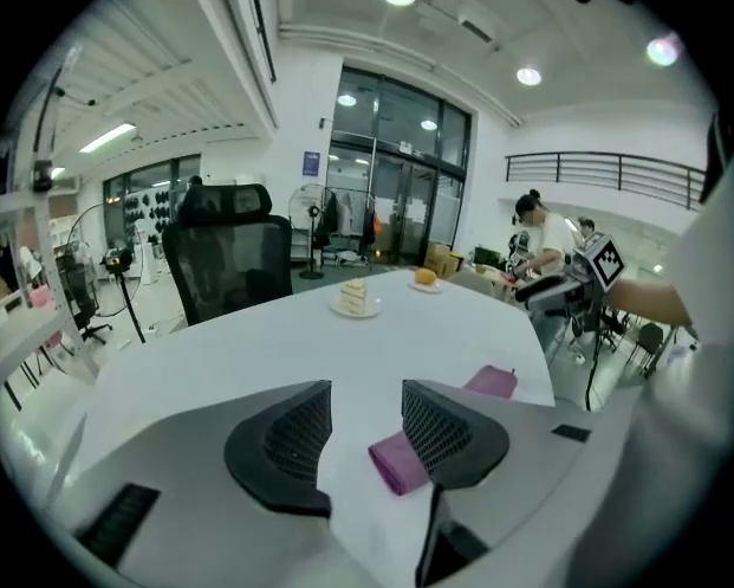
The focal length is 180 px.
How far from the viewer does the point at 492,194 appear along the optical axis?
4.101 meters

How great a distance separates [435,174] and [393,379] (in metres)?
5.047

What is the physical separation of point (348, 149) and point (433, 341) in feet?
13.528

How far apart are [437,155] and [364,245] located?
3.040m

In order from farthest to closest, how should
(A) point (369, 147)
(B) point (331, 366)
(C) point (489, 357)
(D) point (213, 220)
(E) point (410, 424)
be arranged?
(A) point (369, 147) > (D) point (213, 220) > (C) point (489, 357) > (B) point (331, 366) > (E) point (410, 424)

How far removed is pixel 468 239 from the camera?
4.407 metres

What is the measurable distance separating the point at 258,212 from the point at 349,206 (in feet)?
10.099

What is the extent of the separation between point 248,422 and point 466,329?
52.0cm

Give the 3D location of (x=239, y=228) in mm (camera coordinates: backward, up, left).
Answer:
(-632, 274, 540)

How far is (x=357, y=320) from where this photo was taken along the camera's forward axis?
0.444 m

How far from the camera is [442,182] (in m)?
3.986

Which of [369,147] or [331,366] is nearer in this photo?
[331,366]

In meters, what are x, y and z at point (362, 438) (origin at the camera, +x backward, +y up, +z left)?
(-0.190, -0.183, 0.006)

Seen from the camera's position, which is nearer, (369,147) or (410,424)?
(410,424)

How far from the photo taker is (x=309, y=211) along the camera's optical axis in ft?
8.727

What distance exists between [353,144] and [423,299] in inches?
156.96

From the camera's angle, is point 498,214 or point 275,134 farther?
point 498,214

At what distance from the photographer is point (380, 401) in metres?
0.244

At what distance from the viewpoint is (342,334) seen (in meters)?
0.386

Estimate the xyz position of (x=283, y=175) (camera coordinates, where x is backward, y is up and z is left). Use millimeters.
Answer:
(-2765, 2203, 1567)

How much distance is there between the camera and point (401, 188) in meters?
3.748

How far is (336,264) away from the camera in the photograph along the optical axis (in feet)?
12.200

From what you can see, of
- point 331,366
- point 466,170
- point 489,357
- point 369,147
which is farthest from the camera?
point 466,170
